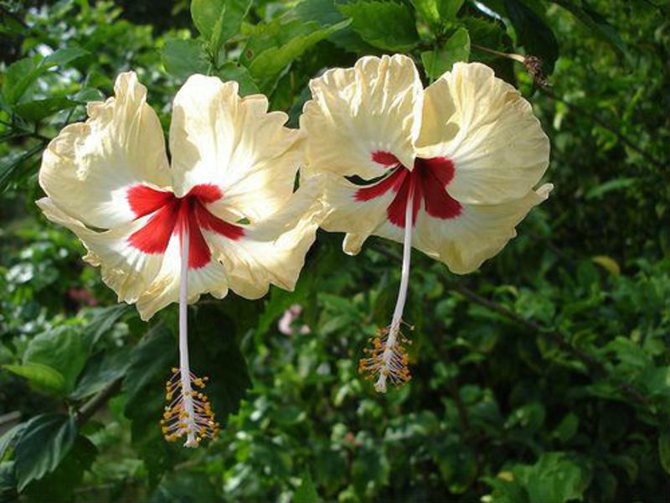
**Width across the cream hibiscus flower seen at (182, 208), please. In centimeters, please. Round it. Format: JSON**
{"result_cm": 10}

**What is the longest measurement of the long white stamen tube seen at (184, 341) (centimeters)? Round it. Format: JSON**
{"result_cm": 9}

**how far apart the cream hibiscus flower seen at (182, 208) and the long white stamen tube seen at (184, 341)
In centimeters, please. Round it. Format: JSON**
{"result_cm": 6}

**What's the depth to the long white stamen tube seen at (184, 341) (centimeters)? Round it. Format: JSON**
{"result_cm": 48}

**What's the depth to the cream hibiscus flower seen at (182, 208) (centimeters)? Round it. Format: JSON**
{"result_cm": 50}

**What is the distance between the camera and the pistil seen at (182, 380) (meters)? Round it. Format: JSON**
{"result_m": 0.48}

